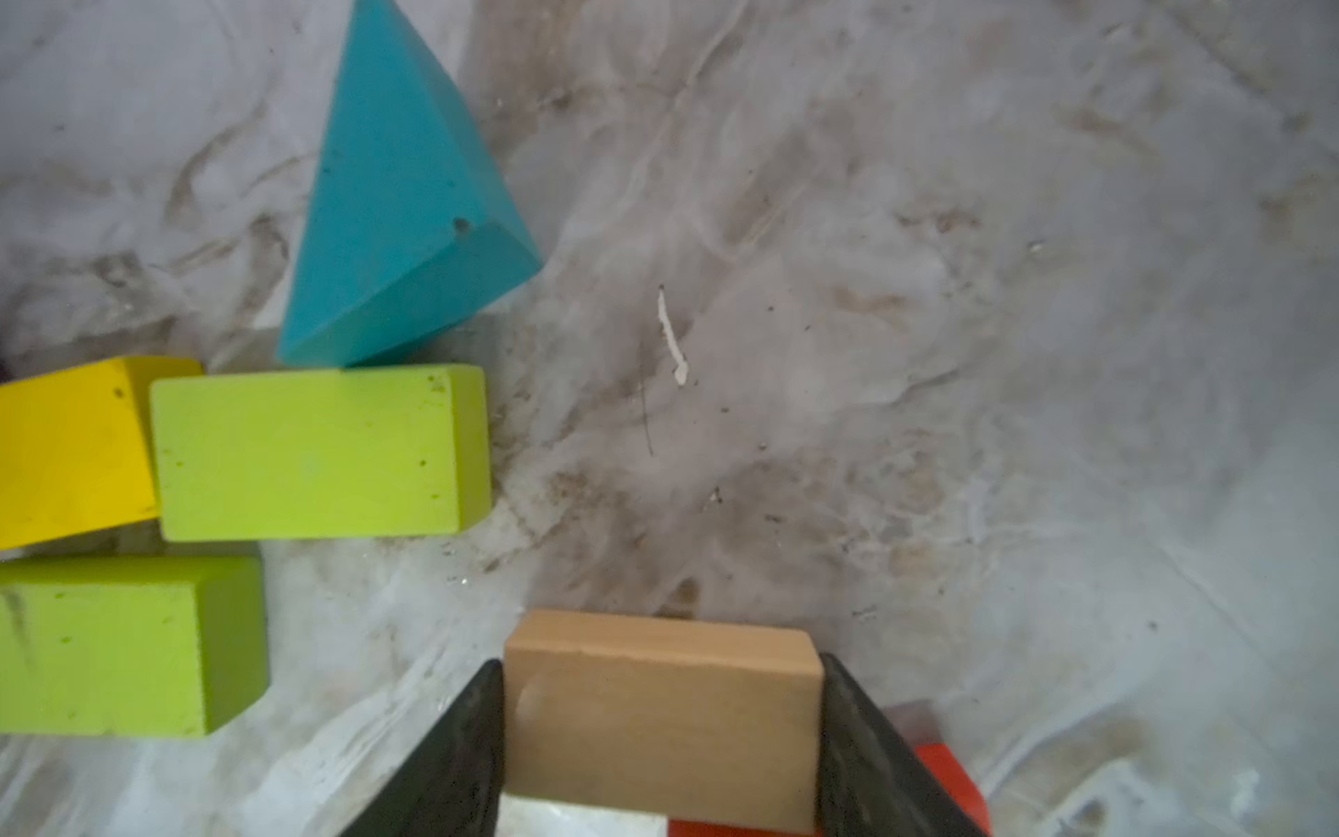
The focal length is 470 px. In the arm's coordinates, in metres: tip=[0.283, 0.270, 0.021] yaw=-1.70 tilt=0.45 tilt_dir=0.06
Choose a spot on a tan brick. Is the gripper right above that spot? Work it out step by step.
Tan brick: pixel (662, 725)
Where the gripper would land: (663, 683)
Error right in the picture ~ 0.001 m
Error up in the picture ~ -0.001 m
Picture right, in the arm's axes = (cos(yaw), sin(yaw)) = (cos(-1.70), sin(-1.70)) = (-0.129, -0.992)
Picture up, in the arm's axes = (-sin(yaw), cos(yaw)) = (0.992, -0.129)
Move = error right * picture right + error up * picture up = 0.001 * (-0.129, -0.992) + (-0.001) * (0.992, -0.129) = (-0.001, -0.001) m
Goal = tip + move = (0.283, 0.270) + (-0.001, -0.001) = (0.282, 0.269) m
Distance to move = sqrt((-0.001)**2 + (-0.001)**2) = 0.001 m
Lined up (within 0.02 m)? 0.001 < 0.02, so yes
